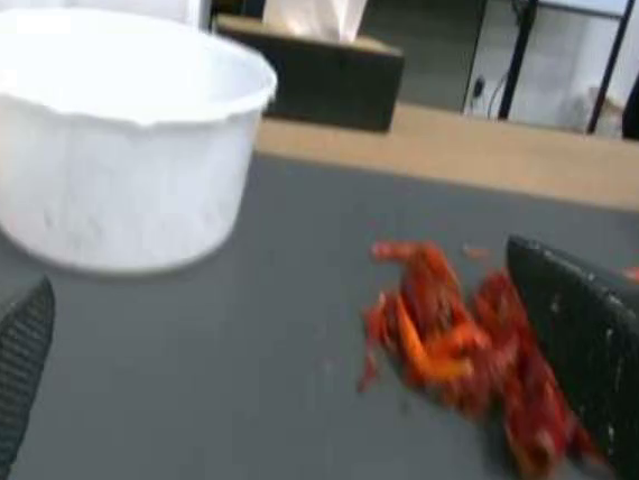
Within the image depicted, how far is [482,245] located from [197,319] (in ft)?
0.950

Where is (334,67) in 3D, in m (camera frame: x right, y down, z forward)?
(0.016, -0.151, 0.646)

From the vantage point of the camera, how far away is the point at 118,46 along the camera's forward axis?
463 mm

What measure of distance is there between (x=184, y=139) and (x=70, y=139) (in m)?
0.064

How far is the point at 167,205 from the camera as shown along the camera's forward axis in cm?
32.2

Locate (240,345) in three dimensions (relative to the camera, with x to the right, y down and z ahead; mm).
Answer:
(-47, 46, 316)

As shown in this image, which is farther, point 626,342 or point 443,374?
point 443,374

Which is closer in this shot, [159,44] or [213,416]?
[213,416]

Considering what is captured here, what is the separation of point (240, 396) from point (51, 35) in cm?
30.4

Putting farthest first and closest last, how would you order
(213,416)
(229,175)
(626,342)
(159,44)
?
1. (159,44)
2. (229,175)
3. (213,416)
4. (626,342)

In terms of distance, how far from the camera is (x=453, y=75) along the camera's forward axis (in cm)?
280.4

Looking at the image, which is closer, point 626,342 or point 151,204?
point 626,342

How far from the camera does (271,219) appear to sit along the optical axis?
443 millimetres

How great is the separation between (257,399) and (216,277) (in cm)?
9.2

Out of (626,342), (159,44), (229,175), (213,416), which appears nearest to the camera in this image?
(626,342)

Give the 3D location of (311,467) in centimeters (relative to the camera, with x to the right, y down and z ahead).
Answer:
(-0.5, 8.2, 26.7)

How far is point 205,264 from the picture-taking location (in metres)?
0.369

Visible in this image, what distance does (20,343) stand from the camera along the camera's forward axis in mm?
99

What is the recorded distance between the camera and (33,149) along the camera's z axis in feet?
0.926

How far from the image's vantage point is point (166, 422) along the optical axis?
0.259 m

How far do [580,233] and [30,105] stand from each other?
1.715 feet

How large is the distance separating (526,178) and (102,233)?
21.20 inches

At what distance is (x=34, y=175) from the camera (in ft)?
0.943
